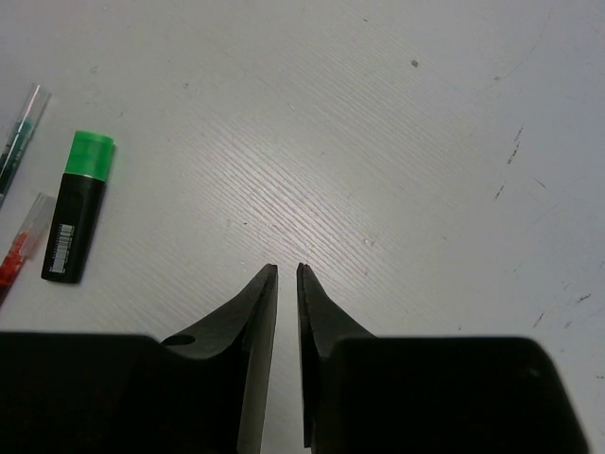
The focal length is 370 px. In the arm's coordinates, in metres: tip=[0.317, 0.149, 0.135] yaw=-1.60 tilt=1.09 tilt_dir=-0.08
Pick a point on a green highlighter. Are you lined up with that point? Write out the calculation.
Green highlighter: at (78, 207)
Going straight down, the gripper lands at: (276, 288)
Gap right in the image ≈ -0.137 m
Gap up in the image ≈ 0.050 m
Image right, in the arm's axes = (cos(yaw), sin(yaw)) = (cos(-1.60), sin(-1.60)) = (-0.029, -1.000)
Image up, in the arm's axes = (-sin(yaw), cos(yaw)) = (1.000, -0.029)
Move = gap right * image right + gap up * image up = -0.137 * (-0.029, -1.000) + 0.050 * (1.000, -0.029) = (0.054, 0.136) m
Goal = tip + move = (0.317, 0.149) + (0.054, 0.136) = (0.371, 0.285) m
Length of the move = sqrt(0.054^2 + 0.136^2) = 0.146 m
Lined up (within 0.02 m)? 0.146 >= 0.02, so no
